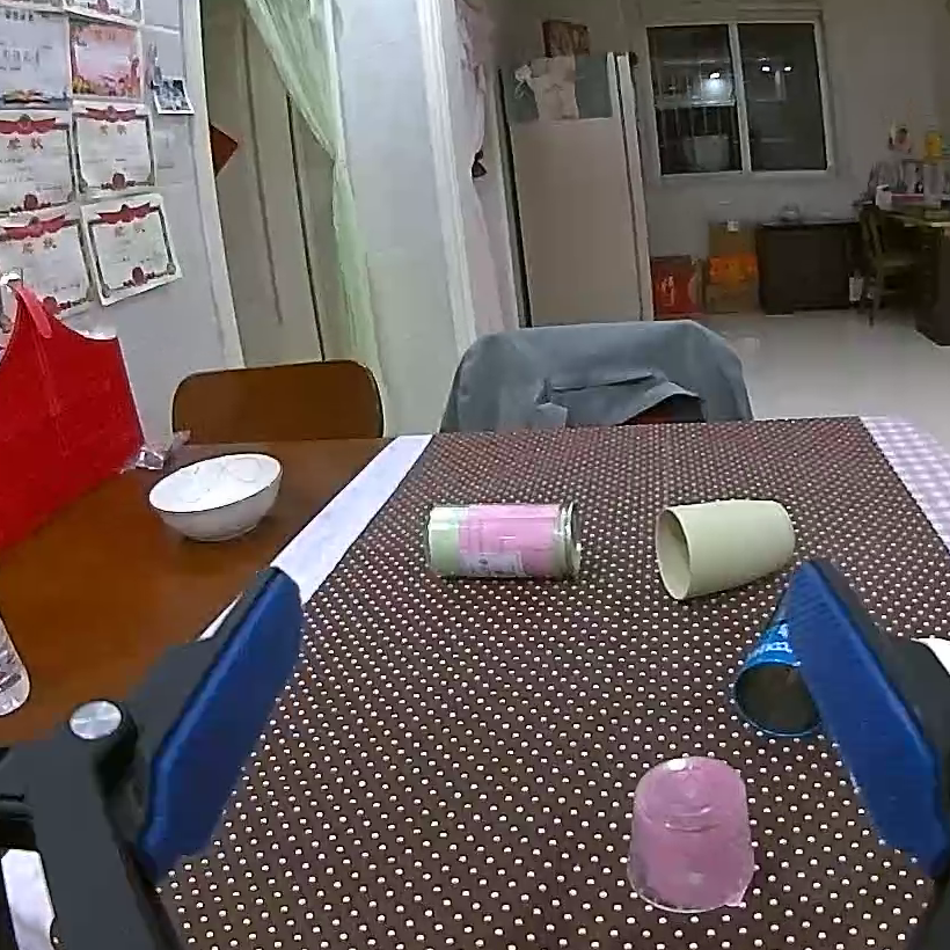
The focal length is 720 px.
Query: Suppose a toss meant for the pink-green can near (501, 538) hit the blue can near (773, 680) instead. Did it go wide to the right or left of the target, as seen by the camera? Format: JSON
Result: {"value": "right"}
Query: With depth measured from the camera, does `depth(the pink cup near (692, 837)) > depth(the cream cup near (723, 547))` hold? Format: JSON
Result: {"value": "no"}
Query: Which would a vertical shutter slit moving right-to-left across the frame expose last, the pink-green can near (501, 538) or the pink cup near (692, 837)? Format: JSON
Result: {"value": "the pink-green can"}
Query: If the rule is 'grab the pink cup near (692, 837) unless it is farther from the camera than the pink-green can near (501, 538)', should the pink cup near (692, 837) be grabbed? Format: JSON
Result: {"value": "yes"}
